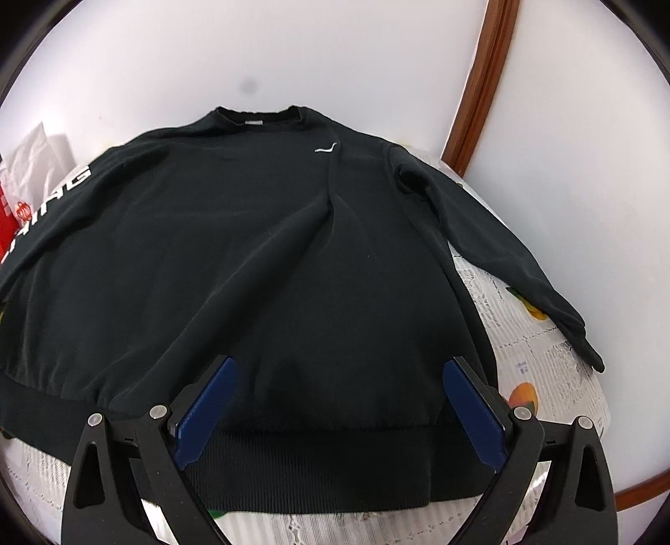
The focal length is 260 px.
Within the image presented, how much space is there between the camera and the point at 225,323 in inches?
6.74

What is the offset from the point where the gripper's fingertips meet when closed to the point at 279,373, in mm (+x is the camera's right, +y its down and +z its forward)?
(-44, 27, 36)

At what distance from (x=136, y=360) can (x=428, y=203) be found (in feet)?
1.262

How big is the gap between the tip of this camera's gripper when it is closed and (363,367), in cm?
6.1

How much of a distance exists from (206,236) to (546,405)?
39.7 centimetres

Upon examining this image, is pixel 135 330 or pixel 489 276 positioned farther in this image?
pixel 489 276

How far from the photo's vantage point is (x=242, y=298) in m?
0.185

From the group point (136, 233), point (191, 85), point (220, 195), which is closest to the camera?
point (136, 233)

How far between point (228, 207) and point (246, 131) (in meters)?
0.269

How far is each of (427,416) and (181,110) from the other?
2.169ft

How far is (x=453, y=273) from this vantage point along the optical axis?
26.3cm

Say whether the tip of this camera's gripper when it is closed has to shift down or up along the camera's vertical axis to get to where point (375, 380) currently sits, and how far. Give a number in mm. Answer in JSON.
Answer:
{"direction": "down", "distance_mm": 36}

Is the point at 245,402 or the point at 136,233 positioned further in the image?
the point at 136,233

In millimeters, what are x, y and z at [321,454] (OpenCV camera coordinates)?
(-13, 110, 137)

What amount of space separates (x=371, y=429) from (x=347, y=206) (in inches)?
9.77

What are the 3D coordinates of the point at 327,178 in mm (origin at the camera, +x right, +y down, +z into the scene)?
(-22, -146, 353)

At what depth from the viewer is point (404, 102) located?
50.5 cm

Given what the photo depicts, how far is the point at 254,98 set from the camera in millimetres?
427

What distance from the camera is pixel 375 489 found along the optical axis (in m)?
0.125

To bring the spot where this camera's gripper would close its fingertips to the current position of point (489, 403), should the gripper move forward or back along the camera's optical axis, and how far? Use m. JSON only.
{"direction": "back", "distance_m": 0.056}

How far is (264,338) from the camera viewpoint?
179 mm

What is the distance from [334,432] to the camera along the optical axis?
5.81 inches

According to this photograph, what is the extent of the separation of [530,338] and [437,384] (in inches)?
6.15

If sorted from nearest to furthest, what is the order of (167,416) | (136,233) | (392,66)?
(167,416) < (136,233) < (392,66)

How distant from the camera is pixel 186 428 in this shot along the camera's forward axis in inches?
2.42

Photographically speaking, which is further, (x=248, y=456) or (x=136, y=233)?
(x=136, y=233)

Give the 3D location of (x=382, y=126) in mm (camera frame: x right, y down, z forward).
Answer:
(98, -373, 545)
